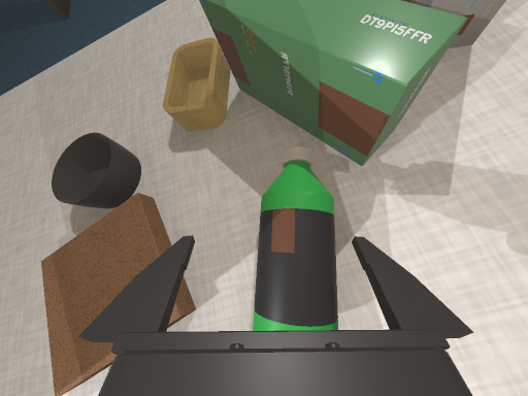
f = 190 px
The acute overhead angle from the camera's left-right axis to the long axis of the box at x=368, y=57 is 44 deg.
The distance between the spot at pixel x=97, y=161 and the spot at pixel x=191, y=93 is 19 cm.
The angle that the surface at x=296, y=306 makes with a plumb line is 83 deg.
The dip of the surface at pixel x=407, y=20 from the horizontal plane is 0 deg.
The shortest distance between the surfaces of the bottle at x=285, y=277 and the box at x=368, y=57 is 3 cm.
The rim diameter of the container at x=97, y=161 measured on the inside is 10 cm.
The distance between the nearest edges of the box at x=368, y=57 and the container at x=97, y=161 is 19 cm.
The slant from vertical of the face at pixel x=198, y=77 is 90 deg.
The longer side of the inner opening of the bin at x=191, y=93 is 10 cm.
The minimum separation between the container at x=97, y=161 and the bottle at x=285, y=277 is 20 cm.
